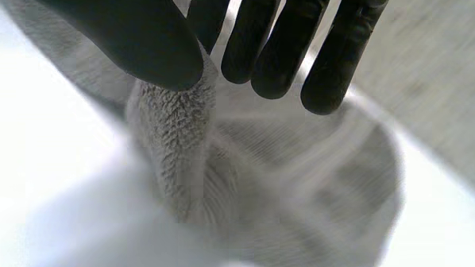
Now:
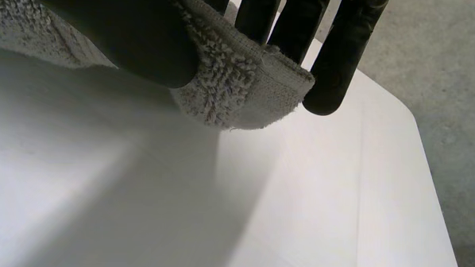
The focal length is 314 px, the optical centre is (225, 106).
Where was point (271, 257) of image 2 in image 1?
out of view
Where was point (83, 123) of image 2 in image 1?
out of view
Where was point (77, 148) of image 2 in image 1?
out of view
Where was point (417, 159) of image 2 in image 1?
out of view
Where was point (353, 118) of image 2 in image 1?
out of view
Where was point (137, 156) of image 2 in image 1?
out of view
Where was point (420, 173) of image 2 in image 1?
out of view
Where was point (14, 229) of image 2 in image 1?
out of view
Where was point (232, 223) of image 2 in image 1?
out of view
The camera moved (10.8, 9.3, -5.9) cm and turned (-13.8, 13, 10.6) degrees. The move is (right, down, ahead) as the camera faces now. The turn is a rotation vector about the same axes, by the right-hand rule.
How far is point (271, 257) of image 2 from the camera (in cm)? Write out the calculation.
In image 1: out of view, so can't triangulate
Depth by eye ≈ 21.3 cm
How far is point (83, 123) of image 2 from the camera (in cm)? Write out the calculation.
In image 1: out of view, so can't triangulate
Depth by eye ≈ 21.1 cm
